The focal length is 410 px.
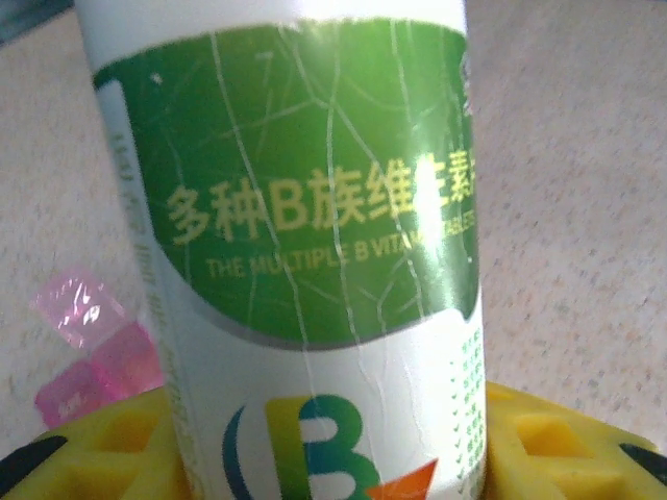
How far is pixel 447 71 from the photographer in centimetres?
4.5

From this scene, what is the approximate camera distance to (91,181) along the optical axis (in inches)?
12.15

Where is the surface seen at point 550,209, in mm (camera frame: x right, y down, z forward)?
(141, -26, 261)

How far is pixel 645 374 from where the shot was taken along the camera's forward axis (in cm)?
19.8

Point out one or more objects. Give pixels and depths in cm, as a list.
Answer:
- white bottle [323,259]: 4.2 cm

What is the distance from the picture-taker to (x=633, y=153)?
285 mm

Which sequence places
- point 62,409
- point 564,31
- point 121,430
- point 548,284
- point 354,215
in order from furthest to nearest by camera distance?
1. point 564,31
2. point 548,284
3. point 62,409
4. point 121,430
5. point 354,215

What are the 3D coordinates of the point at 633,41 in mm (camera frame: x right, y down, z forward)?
(272, -189, 365)

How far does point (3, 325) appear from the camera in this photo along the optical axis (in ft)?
0.792

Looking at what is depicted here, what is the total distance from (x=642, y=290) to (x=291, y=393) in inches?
9.91

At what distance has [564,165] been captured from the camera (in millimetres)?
283

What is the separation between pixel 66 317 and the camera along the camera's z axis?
19.6 cm

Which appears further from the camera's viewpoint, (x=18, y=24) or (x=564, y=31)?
(x=18, y=24)

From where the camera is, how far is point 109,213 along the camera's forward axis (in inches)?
11.36

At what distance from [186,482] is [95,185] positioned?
30.3 centimetres

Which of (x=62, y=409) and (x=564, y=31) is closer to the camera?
(x=62, y=409)

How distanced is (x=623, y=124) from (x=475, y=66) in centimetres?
12.9

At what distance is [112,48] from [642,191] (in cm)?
32.0
